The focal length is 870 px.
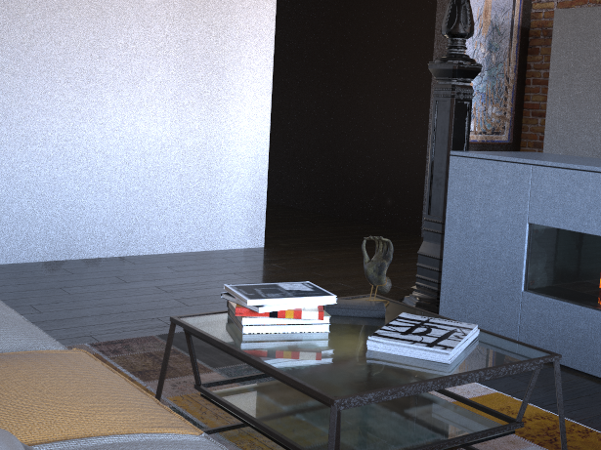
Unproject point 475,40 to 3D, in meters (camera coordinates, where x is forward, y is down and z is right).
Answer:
(6.94, -1.49, 1.41)

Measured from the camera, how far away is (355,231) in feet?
23.1

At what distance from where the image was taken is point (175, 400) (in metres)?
2.95

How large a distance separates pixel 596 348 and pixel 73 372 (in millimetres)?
2232

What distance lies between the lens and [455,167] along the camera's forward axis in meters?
4.03

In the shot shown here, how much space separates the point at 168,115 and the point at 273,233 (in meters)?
1.55

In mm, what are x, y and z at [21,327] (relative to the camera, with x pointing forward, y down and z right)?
(2461, 288, -788)

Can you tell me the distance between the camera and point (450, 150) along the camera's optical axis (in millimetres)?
4306

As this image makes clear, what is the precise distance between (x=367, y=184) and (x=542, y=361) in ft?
17.3

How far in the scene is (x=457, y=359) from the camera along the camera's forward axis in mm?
2212

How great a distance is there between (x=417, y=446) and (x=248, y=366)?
1.28m

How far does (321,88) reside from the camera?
7.96 metres

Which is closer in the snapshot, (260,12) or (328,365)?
(328,365)

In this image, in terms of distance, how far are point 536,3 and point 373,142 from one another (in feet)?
5.97

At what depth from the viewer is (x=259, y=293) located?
240cm

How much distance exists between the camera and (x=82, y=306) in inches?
165

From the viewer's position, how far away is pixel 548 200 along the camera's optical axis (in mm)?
3606

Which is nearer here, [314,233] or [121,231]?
[121,231]

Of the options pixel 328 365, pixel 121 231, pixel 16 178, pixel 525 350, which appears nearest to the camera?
pixel 328 365

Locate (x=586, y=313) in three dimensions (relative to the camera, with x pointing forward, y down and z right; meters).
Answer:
(3.48, 0.35, 1.14)

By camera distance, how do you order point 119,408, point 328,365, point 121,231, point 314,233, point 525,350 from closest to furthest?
point 119,408, point 328,365, point 525,350, point 121,231, point 314,233

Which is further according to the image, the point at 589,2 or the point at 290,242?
the point at 589,2

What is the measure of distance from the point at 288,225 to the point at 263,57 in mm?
1751
